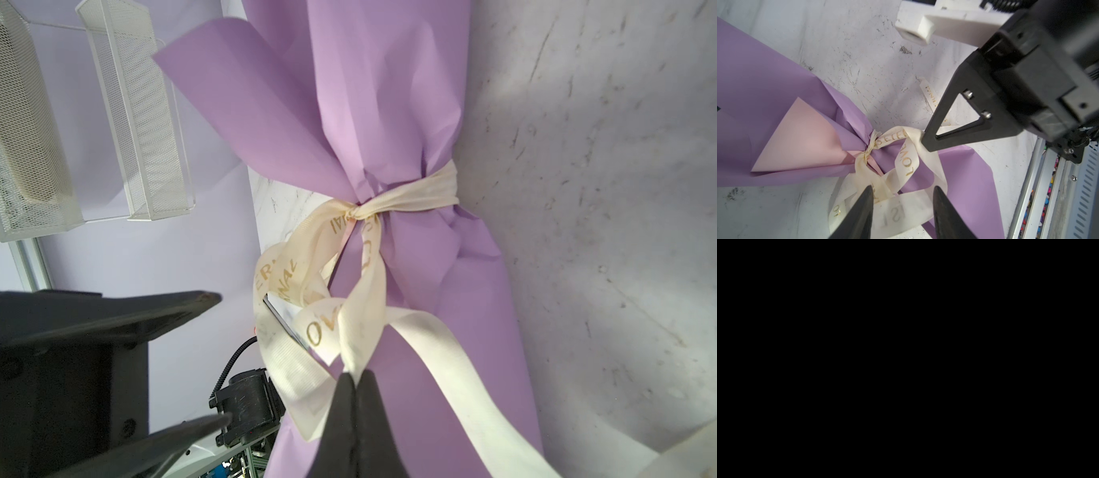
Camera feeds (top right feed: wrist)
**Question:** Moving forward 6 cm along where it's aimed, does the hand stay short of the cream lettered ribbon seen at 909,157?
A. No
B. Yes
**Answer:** A.

